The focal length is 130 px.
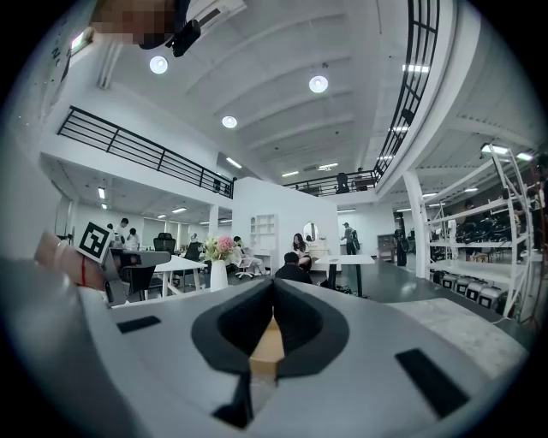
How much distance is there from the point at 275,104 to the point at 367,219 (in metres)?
6.020

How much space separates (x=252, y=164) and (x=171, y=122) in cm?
432.7

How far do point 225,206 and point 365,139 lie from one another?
21.063 ft

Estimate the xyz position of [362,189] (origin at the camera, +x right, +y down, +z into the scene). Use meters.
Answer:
(3.712, -1.137, 4.698)

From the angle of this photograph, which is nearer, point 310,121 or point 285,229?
point 285,229

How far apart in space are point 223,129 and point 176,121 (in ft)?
7.111

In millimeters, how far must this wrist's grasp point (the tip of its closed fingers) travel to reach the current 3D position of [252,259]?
3309

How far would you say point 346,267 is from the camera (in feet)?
12.420

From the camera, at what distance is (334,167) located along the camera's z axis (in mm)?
7569

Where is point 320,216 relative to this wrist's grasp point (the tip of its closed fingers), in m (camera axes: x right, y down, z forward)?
(1.349, -0.073, 3.440)

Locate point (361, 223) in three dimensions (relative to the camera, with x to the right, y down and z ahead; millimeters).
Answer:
(3754, 298, 4865)

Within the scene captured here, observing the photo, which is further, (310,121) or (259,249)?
(310,121)

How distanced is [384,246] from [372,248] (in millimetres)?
556

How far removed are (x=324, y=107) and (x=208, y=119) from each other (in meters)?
4.705

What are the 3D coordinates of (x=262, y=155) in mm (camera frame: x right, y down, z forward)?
(-641, -3569, 7046)

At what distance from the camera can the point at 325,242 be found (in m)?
3.321

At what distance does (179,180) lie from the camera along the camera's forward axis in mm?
3250

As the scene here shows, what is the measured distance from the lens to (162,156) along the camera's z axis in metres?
2.803

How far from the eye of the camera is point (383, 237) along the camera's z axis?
4374 millimetres

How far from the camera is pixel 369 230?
468.4 centimetres

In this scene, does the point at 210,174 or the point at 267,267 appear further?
the point at 210,174

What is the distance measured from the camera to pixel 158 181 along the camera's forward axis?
2702 mm

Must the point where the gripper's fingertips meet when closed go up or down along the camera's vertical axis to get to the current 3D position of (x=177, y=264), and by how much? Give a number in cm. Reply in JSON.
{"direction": "down", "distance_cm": 46.9}

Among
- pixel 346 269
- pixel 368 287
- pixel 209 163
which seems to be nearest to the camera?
pixel 368 287

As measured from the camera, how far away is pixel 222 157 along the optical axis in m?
6.265

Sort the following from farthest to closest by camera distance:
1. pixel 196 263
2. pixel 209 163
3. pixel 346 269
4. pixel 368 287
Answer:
pixel 209 163 → pixel 346 269 → pixel 368 287 → pixel 196 263

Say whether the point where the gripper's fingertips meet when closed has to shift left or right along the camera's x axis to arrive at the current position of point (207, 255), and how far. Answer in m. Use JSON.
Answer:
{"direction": "left", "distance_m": 0.282}
